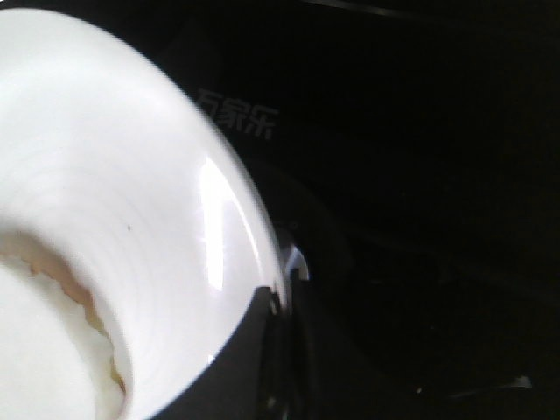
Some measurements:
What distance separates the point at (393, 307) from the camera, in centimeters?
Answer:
17.8 centimeters
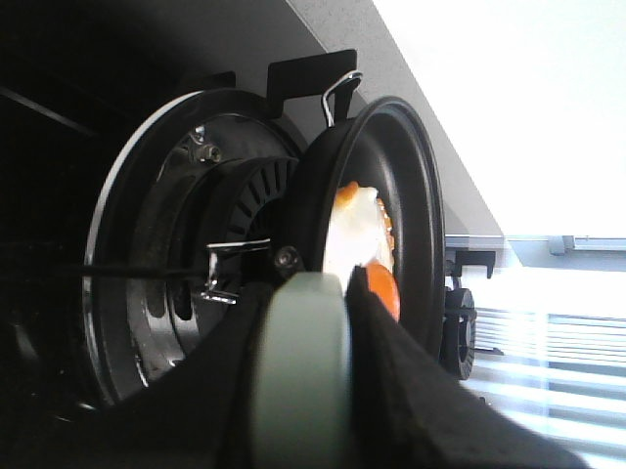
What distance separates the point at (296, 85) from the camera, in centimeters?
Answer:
24.1 centimeters
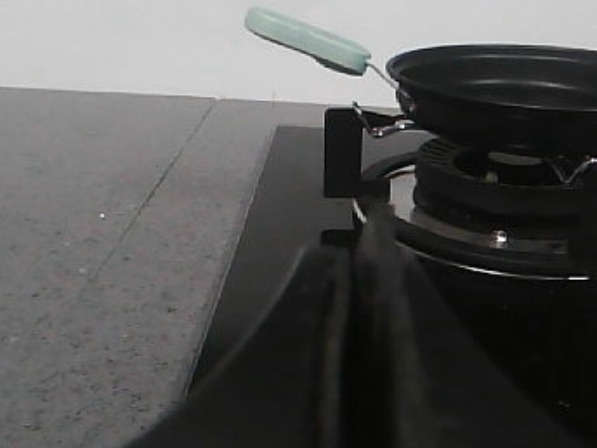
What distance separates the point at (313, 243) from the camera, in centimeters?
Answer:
44.5 centimeters
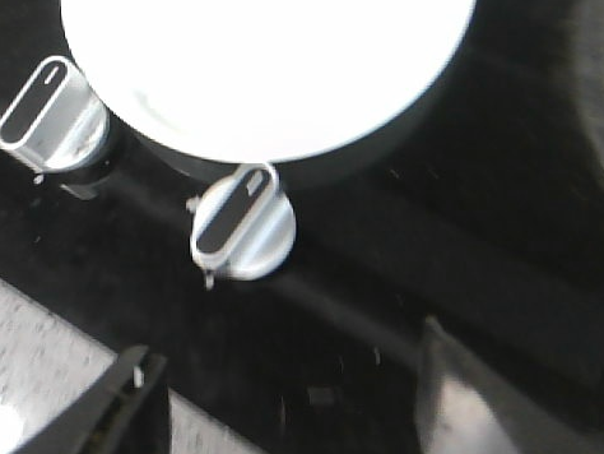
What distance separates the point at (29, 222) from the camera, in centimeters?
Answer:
28.3 centimeters
